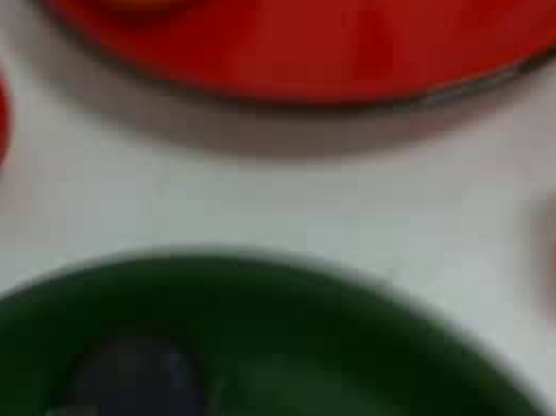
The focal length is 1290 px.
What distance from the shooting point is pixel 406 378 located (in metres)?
0.344

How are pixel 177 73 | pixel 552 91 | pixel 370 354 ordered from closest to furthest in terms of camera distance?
pixel 370 354 < pixel 177 73 < pixel 552 91

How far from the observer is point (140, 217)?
0.397m

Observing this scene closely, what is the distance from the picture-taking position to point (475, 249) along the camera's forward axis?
0.391 metres

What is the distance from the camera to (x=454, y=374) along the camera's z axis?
1.101ft

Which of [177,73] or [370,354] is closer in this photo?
[370,354]

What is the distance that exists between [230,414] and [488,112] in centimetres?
13.3

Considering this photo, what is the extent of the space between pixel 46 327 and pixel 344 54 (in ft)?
0.470

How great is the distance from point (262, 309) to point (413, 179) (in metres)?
0.080

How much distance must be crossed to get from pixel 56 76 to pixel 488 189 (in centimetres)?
14.4

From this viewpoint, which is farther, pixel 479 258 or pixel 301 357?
pixel 479 258

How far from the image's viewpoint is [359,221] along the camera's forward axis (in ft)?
1.301

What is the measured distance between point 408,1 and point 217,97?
89mm

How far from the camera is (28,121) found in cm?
41.7

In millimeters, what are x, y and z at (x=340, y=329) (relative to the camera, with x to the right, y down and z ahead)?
(17, 32, 346)

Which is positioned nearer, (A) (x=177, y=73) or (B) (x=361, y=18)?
(A) (x=177, y=73)

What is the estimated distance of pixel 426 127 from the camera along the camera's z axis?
41.5 cm

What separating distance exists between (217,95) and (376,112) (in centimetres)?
4.7

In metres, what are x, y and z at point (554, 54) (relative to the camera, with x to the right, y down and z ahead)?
(0.080, -0.045, 0.393)

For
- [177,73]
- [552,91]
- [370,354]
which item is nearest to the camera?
[370,354]

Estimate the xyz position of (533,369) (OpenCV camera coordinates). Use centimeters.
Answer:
(7.1, 4.6, 37.0)

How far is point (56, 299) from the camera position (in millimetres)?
342

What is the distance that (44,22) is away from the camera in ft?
1.441
